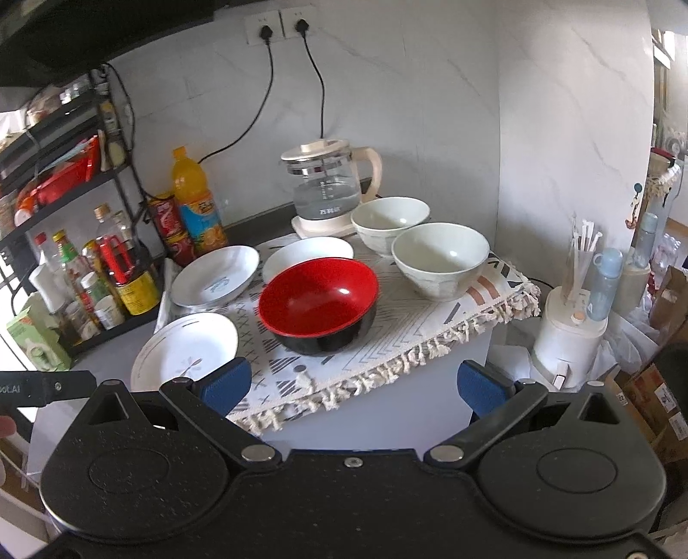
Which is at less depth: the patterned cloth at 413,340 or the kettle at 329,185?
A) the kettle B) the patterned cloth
B)
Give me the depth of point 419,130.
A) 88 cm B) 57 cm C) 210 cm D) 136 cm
A)
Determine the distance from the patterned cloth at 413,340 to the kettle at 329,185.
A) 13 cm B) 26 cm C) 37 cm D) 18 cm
C)
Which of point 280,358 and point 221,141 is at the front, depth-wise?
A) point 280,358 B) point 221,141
A)
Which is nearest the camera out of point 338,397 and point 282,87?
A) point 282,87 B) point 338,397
B)
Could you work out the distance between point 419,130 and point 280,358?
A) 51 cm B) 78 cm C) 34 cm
B)
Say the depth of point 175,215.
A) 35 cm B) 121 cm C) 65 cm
C)
